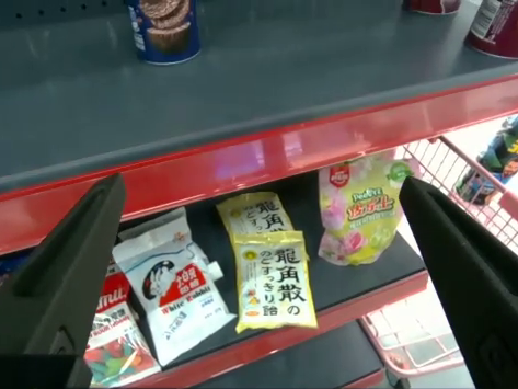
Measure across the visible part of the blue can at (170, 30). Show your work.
Real size ≈ 6.1 cm
Endpoints: (134, 33), (197, 28)
Size in the image = √((197 − 134)² + (33 − 28)²) = 63 px
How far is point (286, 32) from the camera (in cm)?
39.8
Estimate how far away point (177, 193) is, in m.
0.264
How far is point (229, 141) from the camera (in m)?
0.265
